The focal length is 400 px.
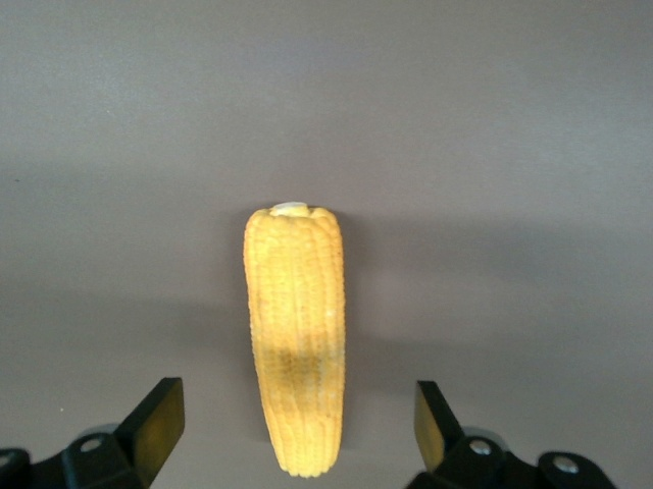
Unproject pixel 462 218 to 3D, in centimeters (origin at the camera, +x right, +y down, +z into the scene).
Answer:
(7.6, -1.6, 22.3)

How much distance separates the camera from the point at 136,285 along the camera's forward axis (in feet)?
0.765

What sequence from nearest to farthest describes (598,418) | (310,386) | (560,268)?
(310,386) → (560,268) → (598,418)

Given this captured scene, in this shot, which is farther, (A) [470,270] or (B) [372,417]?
(B) [372,417]

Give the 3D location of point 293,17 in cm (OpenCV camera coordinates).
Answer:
(-1.8, -11.8, 20.1)

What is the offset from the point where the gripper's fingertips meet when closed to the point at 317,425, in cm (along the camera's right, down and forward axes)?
(0.5, 3.7, 4.8)

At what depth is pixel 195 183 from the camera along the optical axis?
0.220m

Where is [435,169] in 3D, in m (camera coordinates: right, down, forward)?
(0.059, -0.042, 0.218)

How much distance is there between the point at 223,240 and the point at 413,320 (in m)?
0.121

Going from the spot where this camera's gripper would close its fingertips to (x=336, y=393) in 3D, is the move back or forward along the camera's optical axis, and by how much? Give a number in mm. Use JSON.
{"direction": "forward", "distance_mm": 48}

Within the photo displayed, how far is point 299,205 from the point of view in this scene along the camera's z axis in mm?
202

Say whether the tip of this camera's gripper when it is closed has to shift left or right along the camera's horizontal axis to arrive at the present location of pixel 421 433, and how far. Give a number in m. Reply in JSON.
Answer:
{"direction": "right", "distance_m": 0.043}

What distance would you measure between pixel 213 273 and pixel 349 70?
13.6 centimetres

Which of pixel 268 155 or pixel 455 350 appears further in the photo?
pixel 455 350

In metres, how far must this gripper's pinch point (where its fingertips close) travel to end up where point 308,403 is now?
0.049

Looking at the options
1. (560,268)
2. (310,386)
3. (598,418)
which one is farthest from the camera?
(598,418)

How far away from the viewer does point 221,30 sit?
203 millimetres

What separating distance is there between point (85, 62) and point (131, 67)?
2.4 cm

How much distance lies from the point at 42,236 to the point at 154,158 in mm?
83

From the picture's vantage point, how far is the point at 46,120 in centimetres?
21.3

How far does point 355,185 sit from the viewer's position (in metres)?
0.220

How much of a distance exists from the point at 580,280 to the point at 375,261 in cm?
12.1

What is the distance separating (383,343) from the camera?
0.789 feet

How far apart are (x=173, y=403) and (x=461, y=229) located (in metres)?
0.169

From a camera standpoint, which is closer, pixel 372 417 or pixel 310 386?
pixel 310 386

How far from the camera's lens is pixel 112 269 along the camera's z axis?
23.1 cm

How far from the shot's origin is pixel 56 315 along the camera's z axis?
237mm
